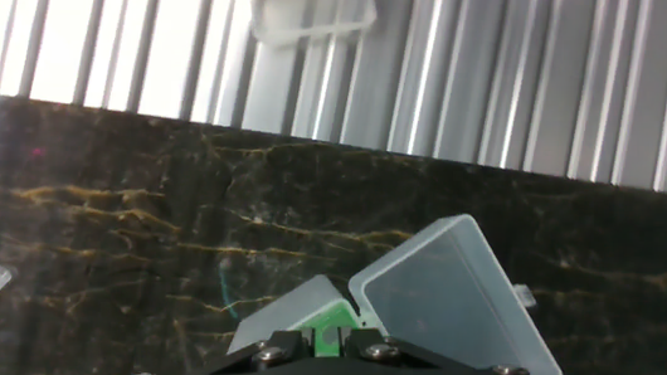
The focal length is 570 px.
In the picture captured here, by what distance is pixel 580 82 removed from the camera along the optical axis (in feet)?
1.58

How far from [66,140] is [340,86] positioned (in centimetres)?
21.5

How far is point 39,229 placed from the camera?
0.43 meters

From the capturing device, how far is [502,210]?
47.3cm

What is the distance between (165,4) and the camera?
0.44 meters

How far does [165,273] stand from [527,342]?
27.0 cm

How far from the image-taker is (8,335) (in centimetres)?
43.2

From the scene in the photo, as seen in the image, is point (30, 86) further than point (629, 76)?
No

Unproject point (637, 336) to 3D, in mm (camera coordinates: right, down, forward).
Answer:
(258, 127, 486)

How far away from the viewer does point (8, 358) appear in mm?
433

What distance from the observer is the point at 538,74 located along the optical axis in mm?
477

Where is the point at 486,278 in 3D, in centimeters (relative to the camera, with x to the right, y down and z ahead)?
(10.2, 6.1, 38.1)

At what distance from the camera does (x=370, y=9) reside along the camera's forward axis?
0.46 meters

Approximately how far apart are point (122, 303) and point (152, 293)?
23 millimetres

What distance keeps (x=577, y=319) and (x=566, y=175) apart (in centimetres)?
12.1

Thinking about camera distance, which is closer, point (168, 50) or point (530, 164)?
point (168, 50)

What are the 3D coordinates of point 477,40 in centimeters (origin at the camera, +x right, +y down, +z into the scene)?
(12.0, -12.2, 47.1)

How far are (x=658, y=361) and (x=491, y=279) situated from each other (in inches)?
8.92

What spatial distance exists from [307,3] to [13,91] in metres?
0.23

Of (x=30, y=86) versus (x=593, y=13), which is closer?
(x=30, y=86)

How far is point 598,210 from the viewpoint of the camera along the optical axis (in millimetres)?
481
